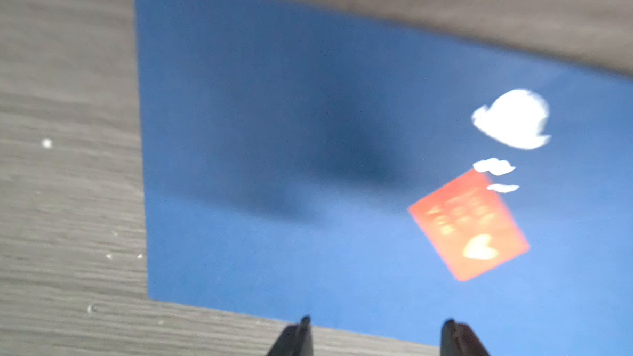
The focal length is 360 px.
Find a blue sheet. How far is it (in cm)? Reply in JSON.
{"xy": [305, 108], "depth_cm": 10.8}
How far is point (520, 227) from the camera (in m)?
0.12
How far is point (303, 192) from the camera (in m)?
0.12
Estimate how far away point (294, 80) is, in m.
0.10
